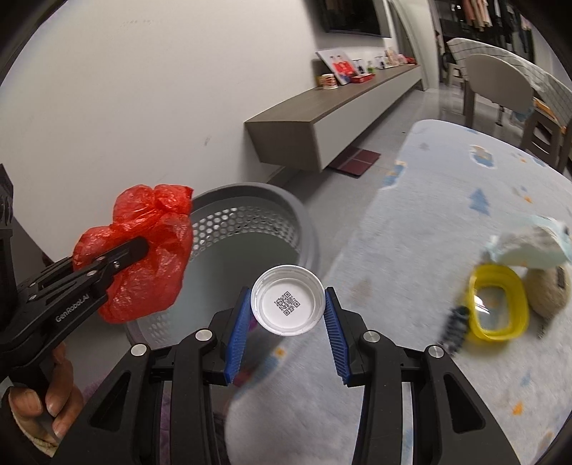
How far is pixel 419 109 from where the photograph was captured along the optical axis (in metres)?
1.532

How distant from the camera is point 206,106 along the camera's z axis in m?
0.633

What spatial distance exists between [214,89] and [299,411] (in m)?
0.889

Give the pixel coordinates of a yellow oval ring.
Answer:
(497, 303)

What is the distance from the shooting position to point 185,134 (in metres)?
0.625

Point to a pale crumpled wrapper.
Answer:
(529, 246)

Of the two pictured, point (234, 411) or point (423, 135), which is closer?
point (234, 411)

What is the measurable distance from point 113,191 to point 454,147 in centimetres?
87.3

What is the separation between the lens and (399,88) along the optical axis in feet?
3.970

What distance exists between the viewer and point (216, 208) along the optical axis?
0.336m

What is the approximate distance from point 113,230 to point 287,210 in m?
0.191

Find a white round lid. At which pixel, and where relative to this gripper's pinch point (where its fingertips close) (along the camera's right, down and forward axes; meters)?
(287,301), offset (-0.001, -0.005, -0.011)

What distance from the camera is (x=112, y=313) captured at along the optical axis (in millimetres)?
116

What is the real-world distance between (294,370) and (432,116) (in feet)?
7.193

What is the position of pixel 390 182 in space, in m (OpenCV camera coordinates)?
(0.138, -0.082, 0.264)

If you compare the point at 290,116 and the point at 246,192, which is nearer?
the point at 246,192

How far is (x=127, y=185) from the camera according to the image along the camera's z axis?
54.0 cm

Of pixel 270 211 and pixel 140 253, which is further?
pixel 270 211

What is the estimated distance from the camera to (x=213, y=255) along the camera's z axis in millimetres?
381

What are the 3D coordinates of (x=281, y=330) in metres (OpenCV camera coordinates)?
(-0.003, 0.045, 0.108)
